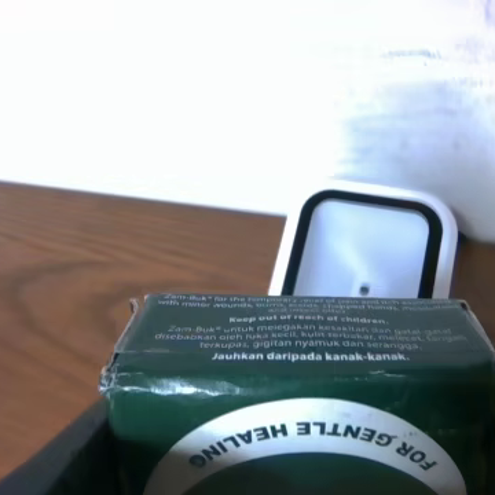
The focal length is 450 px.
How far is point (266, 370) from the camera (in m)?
0.066
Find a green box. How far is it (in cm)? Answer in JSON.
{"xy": [305, 392], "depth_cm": 6.5}
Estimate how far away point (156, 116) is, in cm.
28.0
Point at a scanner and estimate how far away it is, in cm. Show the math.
Pixel: (369, 255)
Edges: (282, 237), (457, 242)
Span in the image = sqrt((457 - 282)**2 + (242 - 237)**2) = 175 px
True span ~ 8.2 cm
Depth = focal length * true span / span in the image = 450 * 8.2 / 175 = 21.1 cm
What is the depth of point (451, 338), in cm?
7.3
